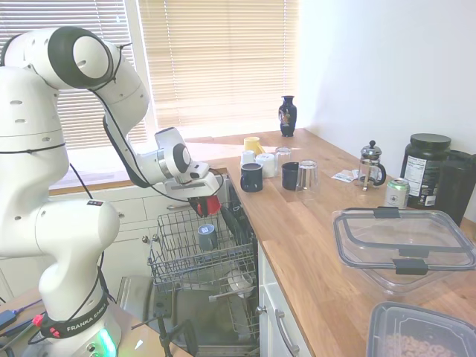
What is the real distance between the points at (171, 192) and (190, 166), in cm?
14.4
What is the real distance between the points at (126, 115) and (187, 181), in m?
0.349
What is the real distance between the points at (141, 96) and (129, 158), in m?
0.203
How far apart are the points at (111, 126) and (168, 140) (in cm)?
18.7
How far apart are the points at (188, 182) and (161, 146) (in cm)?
17.3
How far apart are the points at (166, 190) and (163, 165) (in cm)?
23.0
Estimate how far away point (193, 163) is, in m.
0.980
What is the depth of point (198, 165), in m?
0.972
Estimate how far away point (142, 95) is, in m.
0.674
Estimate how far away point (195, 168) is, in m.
0.957
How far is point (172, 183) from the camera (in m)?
1.016
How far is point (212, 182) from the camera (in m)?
0.973
